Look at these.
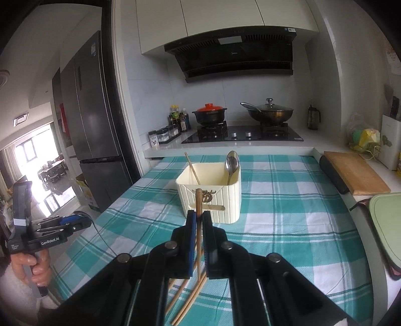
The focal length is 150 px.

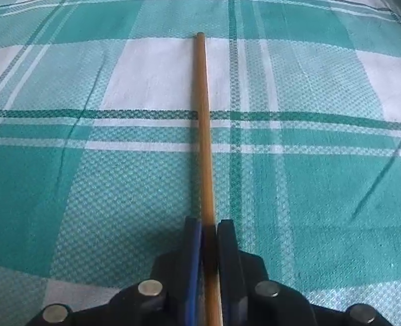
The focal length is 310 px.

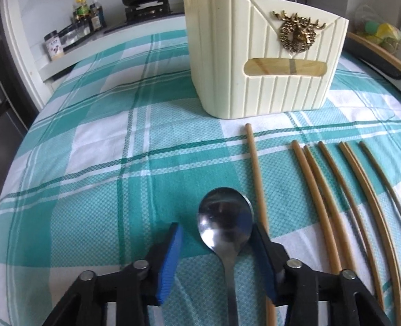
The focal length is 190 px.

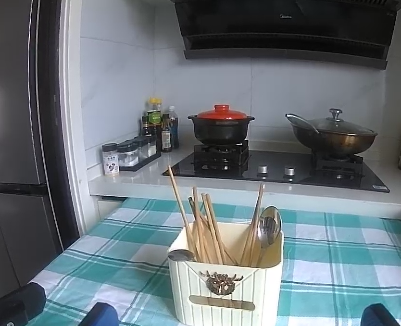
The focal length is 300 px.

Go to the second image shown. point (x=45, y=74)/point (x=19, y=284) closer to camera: Point (x=19, y=284).
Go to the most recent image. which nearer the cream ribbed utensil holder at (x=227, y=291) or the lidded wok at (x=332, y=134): The cream ribbed utensil holder.
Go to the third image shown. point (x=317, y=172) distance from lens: 13.7cm.
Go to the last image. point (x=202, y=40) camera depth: 123.9cm.
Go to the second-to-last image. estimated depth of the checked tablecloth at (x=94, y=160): 17.5cm.
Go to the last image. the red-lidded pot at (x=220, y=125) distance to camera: 106.6cm.
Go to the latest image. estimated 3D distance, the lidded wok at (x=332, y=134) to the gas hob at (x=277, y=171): 23.4cm.
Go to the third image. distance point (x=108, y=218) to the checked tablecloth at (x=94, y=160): 7.1cm.
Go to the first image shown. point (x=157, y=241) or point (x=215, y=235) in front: Point (x=215, y=235).
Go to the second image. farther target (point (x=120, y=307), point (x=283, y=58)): Point (x=283, y=58).
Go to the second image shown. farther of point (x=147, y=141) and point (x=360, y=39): Point (x=360, y=39).
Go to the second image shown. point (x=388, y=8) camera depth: 26.5cm.
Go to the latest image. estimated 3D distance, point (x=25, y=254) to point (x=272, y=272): 122.9cm.
